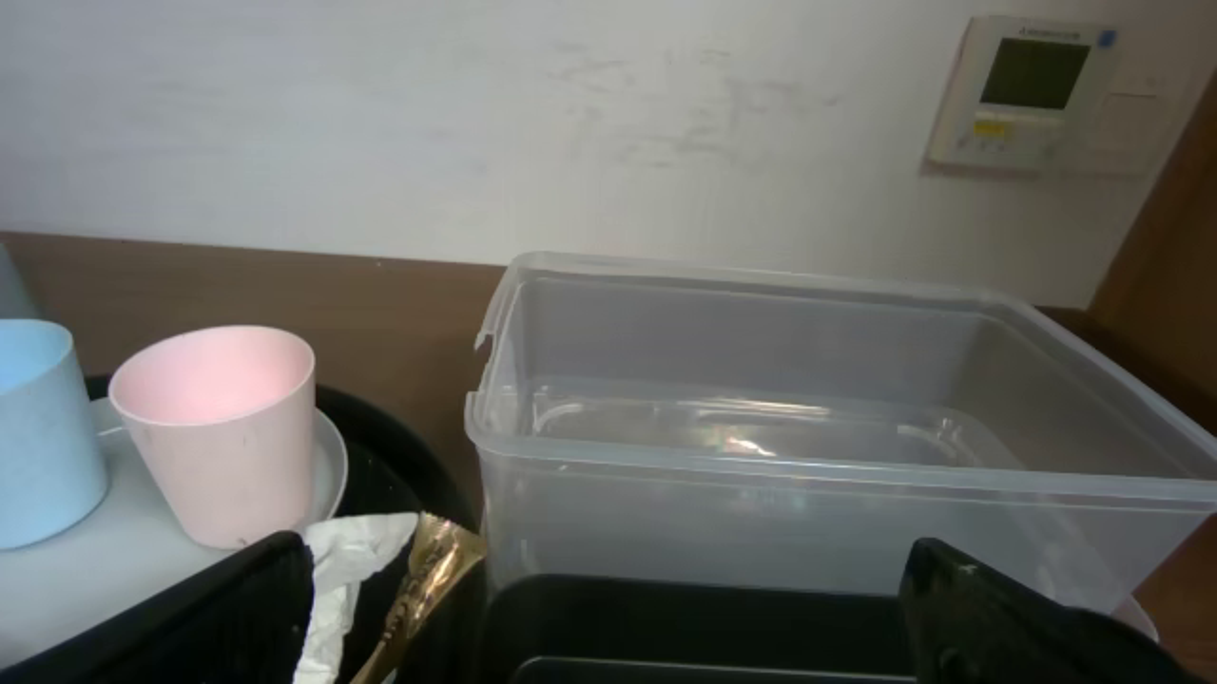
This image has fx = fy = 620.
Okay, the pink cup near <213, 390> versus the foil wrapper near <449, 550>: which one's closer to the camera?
The foil wrapper.
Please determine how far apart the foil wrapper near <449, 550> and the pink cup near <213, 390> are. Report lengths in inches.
5.7 inches.
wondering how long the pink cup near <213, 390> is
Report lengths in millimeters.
99 millimeters.
